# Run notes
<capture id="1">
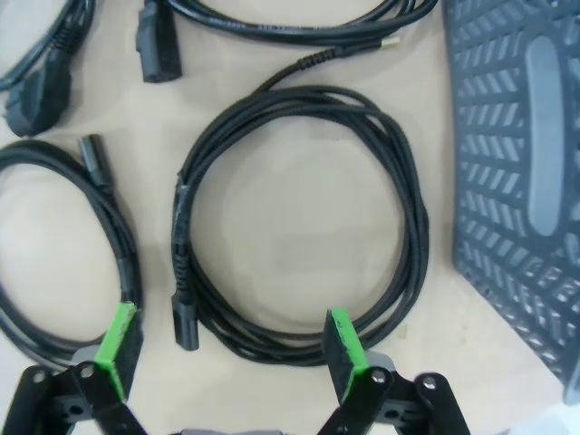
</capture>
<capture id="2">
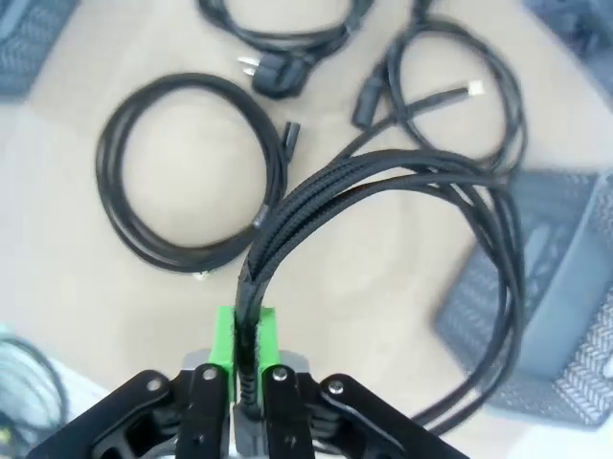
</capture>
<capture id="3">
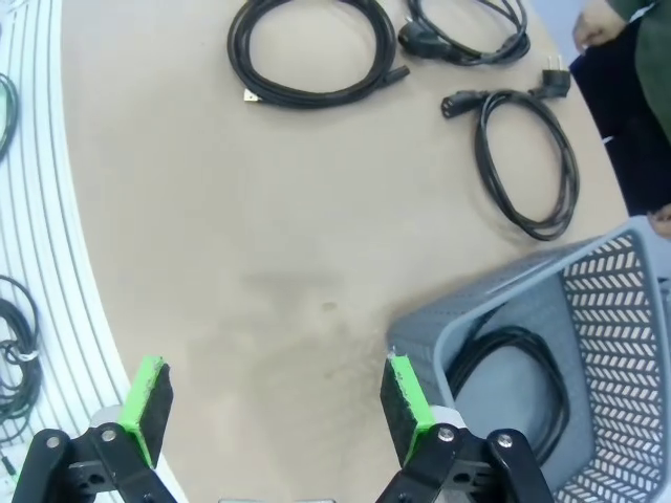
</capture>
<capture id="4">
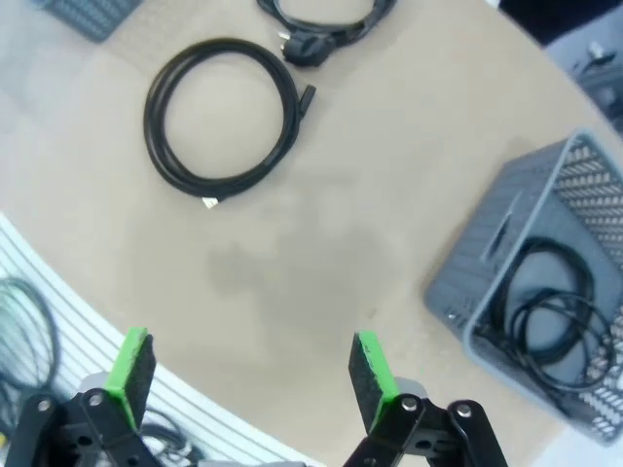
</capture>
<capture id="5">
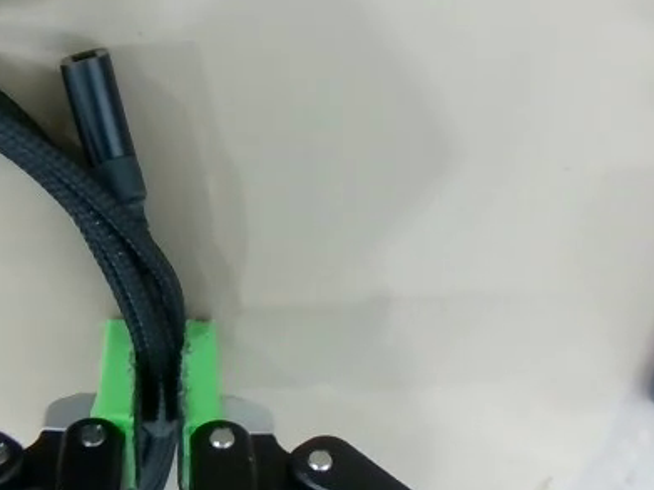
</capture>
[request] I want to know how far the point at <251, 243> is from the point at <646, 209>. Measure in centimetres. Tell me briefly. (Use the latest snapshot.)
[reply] Roughly 12.5 cm in a straight line.
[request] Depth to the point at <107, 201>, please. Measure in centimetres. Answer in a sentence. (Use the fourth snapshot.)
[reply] It's 34.6 cm away.
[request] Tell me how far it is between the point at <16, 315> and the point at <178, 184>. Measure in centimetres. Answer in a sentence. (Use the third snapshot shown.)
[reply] I get 34.6 cm.
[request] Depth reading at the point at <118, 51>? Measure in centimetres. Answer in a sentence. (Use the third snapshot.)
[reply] I'd say 30.5 cm.
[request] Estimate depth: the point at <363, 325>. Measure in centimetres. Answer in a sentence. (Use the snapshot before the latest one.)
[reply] It's about 36.1 cm away.
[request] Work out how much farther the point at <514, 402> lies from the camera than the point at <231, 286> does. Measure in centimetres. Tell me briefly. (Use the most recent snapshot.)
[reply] Around 4.5 cm deeper.
